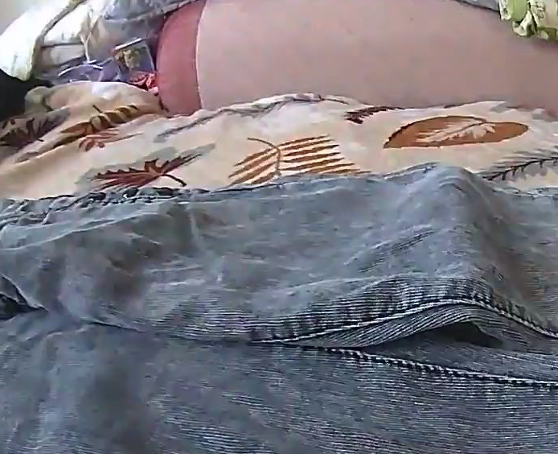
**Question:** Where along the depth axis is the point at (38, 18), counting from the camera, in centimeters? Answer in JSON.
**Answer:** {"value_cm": 79.0}

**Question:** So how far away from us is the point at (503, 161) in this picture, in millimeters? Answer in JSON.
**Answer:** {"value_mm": 409}

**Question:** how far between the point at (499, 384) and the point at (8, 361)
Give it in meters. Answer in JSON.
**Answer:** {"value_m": 0.263}

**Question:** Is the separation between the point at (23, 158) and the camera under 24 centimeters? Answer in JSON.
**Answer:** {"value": false}

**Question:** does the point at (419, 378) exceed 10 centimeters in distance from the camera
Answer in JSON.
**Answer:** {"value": true}

